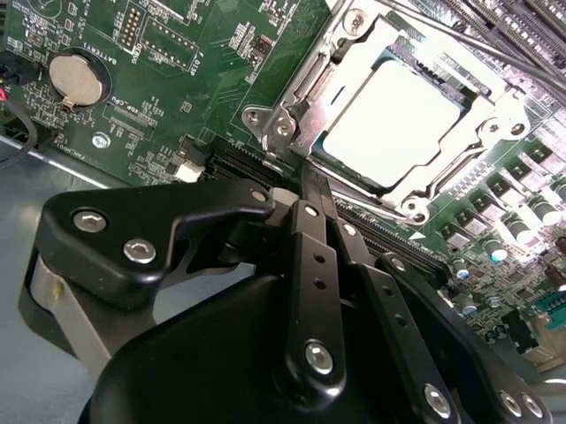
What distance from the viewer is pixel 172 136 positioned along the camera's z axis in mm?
154

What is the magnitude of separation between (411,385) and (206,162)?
4.35 inches

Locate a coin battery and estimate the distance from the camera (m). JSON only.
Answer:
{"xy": [75, 79], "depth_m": 0.135}

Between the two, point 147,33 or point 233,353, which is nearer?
point 233,353

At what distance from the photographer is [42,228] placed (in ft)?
0.225

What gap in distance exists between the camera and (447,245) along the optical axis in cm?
18.3

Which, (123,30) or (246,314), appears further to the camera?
(123,30)

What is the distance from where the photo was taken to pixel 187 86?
14.0cm

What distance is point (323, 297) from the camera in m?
0.078

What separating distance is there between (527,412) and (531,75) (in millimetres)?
116

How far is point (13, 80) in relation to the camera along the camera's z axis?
0.424 ft

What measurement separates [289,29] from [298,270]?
3.56 inches

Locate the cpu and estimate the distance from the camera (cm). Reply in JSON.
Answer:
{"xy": [393, 119], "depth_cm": 13.6}

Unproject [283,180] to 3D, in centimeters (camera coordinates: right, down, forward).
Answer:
(0.1, -1.4, 16.2)

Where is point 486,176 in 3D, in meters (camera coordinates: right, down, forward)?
(0.093, -0.015, 0.157)

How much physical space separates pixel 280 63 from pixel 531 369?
21.8cm

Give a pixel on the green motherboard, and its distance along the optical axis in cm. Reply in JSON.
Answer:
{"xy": [178, 79], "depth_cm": 13.9}

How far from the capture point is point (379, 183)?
0.504ft

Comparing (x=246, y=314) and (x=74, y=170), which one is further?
(x=74, y=170)

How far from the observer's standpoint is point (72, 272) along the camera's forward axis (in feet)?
0.226
